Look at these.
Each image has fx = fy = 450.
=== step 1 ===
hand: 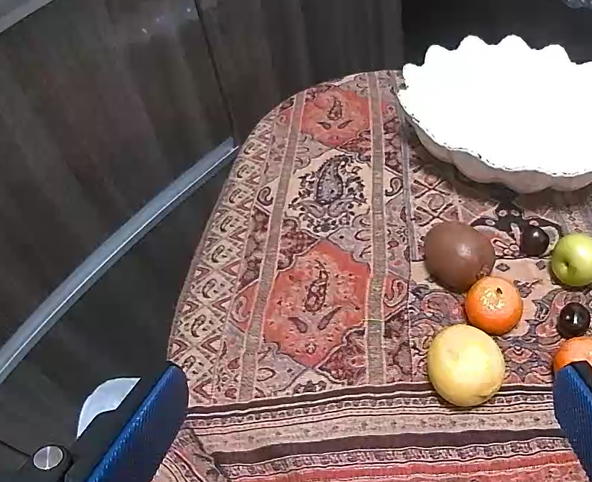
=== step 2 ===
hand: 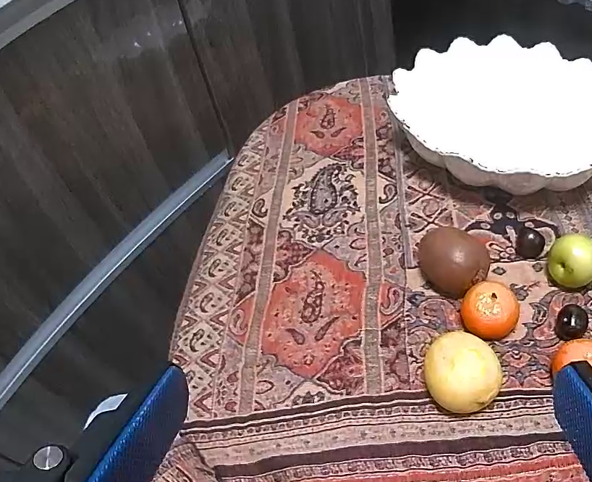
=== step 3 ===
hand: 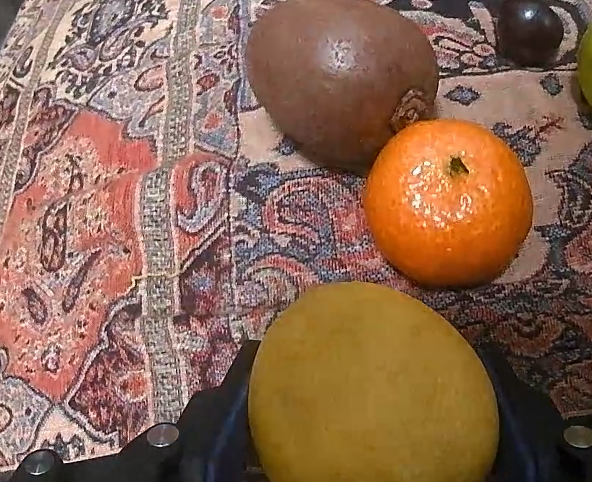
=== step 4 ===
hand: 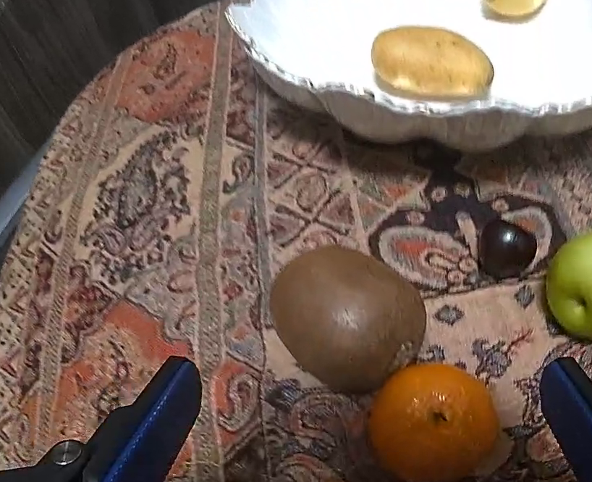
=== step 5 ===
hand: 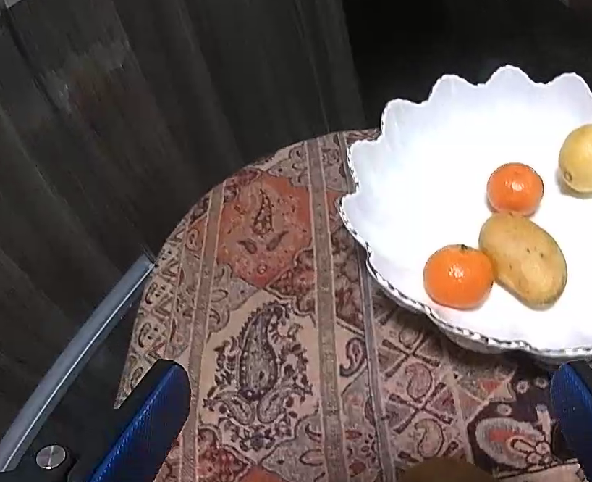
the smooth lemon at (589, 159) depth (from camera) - 29.3cm
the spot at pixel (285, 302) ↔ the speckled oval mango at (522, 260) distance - 18.0cm
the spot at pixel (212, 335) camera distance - 34.5cm
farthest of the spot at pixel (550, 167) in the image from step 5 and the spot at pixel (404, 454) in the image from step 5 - the spot at pixel (550, 167) in the image from step 5
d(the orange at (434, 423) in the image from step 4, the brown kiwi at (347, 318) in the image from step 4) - 4.8cm
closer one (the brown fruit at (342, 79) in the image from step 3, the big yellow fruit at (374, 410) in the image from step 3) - the big yellow fruit
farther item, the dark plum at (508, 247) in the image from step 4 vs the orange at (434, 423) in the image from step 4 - the dark plum
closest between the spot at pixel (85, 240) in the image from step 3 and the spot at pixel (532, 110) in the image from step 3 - the spot at pixel (532, 110) in the image from step 3
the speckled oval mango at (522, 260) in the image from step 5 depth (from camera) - 27.0cm
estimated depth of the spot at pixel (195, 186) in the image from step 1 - 64.7cm
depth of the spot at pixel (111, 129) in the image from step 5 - 41.4cm
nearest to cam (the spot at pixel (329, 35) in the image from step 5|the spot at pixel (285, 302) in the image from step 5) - the spot at pixel (285, 302) in the image from step 5
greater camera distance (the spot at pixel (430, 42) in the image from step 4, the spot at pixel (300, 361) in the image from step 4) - the spot at pixel (430, 42) in the image from step 4
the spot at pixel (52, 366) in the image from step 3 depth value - 15.1cm
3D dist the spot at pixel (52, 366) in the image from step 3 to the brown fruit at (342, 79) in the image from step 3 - 14.7cm
